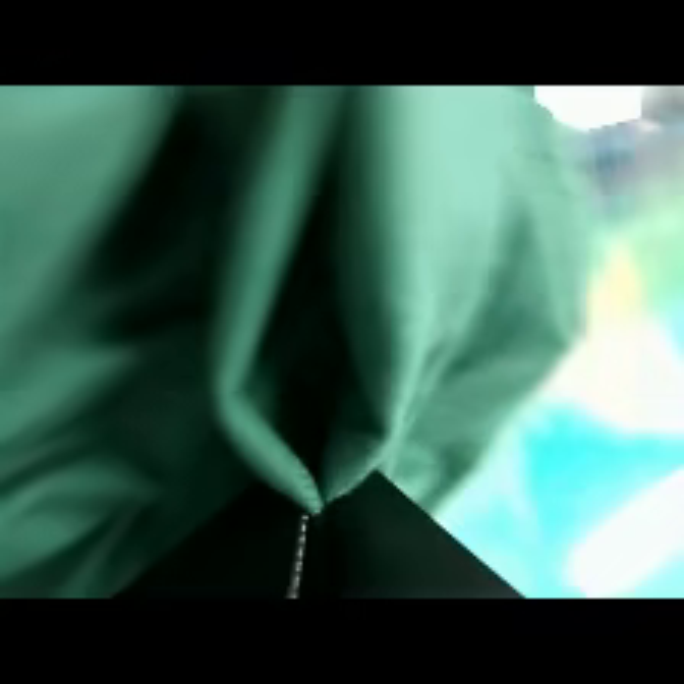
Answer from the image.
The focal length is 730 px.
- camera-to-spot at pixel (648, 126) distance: 36.3 cm
